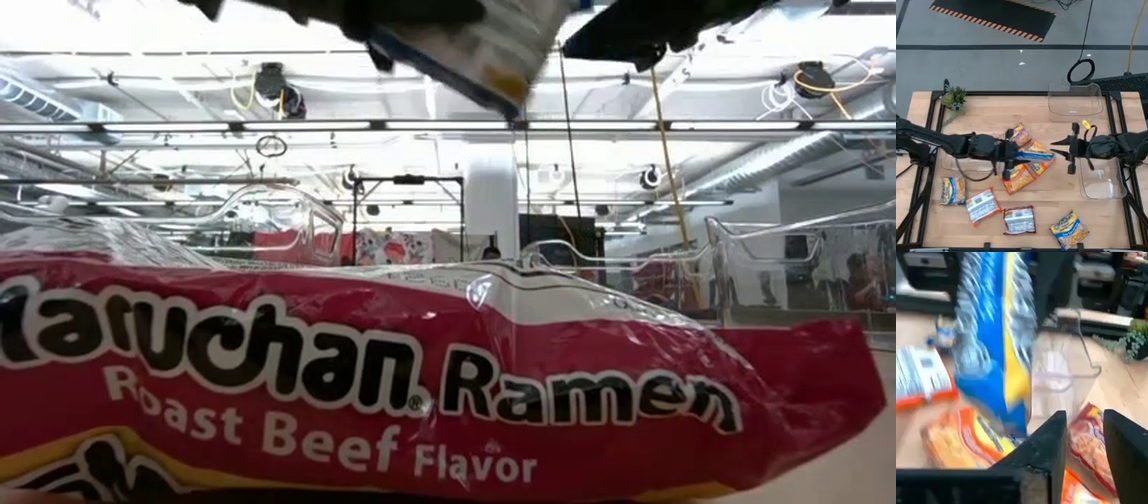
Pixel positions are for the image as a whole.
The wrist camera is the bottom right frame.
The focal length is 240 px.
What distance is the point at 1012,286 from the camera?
10.8cm

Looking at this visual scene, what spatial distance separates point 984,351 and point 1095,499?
262 millimetres

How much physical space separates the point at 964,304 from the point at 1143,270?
320.2cm

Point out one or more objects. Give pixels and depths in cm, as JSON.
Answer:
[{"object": "packet", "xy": [996, 340], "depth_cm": 9.6}]

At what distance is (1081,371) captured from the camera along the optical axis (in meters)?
0.526

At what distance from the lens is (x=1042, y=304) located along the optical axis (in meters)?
0.166

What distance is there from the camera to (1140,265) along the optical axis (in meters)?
2.627

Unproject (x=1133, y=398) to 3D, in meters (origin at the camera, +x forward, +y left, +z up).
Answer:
(0.478, -0.232, -0.042)

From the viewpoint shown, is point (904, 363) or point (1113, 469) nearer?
point (1113, 469)

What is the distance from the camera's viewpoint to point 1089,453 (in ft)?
1.069

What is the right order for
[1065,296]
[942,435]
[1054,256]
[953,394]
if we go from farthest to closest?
[953,394], [942,435], [1065,296], [1054,256]

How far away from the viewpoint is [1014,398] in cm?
9.1

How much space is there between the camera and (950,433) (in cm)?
33.4

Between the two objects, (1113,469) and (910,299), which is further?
(910,299)

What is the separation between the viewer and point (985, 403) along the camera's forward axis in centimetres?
9.1

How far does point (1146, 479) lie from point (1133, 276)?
3089 millimetres

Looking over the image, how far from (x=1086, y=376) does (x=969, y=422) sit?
27.5cm

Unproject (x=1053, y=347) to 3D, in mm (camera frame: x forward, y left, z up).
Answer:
(581, -78, 73)
